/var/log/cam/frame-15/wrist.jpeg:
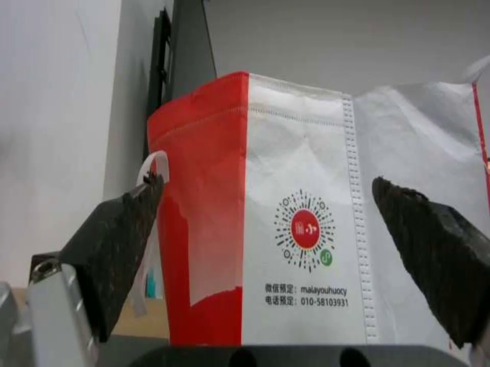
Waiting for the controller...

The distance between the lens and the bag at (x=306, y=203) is 18.4 centimetres.
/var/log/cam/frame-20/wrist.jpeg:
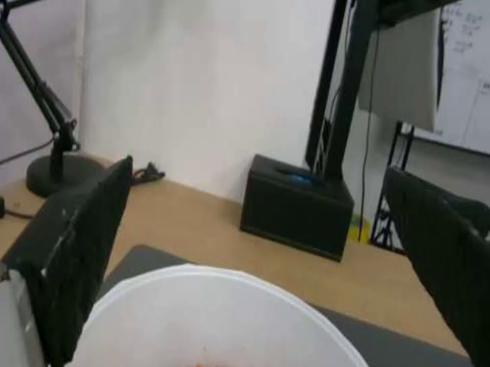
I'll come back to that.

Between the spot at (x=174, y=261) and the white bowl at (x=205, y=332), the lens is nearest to the white bowl at (x=205, y=332).
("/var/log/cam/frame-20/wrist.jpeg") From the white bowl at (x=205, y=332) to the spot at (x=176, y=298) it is 4.1 centimetres.
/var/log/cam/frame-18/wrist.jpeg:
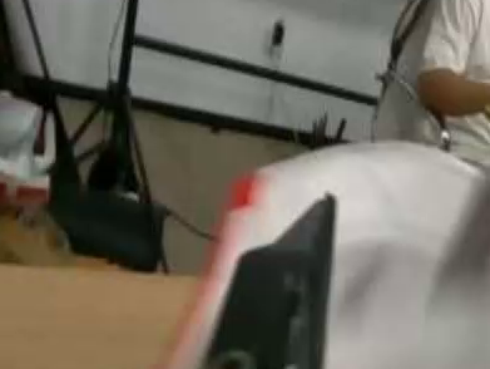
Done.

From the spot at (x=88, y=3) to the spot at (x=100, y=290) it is 218.6 centimetres.
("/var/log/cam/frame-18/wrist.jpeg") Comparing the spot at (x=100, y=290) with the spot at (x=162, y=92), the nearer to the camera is the spot at (x=100, y=290).
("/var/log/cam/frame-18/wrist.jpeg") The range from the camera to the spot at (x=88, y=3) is 267.7 centimetres.
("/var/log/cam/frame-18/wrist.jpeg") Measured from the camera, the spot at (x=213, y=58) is 284.9 centimetres away.
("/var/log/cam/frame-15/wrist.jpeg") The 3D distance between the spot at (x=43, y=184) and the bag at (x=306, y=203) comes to 98.1 centimetres.
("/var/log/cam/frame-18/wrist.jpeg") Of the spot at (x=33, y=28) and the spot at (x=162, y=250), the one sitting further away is the spot at (x=33, y=28).
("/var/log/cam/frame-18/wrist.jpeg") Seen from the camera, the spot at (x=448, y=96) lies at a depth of 170.2 centimetres.
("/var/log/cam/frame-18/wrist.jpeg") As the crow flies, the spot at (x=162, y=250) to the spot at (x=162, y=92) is 99.4 centimetres.
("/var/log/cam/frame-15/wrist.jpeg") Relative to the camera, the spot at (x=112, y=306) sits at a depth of 8.1 centimetres.
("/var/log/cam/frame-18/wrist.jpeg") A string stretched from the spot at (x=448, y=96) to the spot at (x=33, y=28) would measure 161.5 centimetres.
